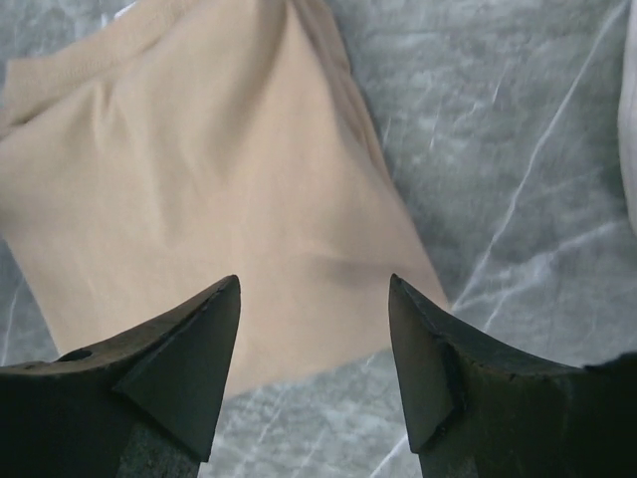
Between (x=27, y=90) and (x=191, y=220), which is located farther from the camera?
(x=27, y=90)

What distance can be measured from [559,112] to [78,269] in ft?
0.971

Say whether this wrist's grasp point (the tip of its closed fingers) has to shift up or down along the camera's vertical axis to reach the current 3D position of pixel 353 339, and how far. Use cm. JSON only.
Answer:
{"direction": "down", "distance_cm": 3.4}

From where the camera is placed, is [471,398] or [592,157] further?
[592,157]

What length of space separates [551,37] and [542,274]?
118 mm

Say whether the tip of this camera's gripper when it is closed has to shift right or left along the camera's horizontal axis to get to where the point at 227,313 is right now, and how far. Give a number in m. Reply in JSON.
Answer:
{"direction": "left", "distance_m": 0.027}

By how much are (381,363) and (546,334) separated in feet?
0.311

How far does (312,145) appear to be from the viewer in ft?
0.583

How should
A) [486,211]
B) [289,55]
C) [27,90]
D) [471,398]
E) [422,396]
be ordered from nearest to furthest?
[471,398] < [422,396] < [289,55] < [486,211] < [27,90]

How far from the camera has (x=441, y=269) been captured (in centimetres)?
22.0

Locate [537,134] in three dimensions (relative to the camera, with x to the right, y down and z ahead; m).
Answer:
(0.106, -0.051, 0.195)

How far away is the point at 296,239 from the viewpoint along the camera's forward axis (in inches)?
7.64

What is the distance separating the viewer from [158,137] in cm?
21.0

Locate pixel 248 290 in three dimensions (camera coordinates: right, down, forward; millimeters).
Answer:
(-43, 30, 217)

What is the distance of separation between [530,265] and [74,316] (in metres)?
0.288

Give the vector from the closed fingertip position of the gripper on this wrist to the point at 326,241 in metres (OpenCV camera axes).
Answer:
(0.006, -0.016, 0.038)

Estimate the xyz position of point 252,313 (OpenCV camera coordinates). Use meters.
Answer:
(-0.041, 0.043, 0.219)

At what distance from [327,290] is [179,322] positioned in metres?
0.106

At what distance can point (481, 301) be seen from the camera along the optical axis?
21.8 cm

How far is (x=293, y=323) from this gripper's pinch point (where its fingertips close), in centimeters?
6.6

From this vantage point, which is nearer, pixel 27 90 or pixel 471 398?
pixel 471 398

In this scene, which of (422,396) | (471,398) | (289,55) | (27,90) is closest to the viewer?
(471,398)

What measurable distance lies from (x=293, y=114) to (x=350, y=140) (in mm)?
29

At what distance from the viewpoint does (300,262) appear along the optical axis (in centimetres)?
19.6

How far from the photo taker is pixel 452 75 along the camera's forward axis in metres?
0.198

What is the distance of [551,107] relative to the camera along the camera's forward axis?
191 mm

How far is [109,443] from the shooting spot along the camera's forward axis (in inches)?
2.53
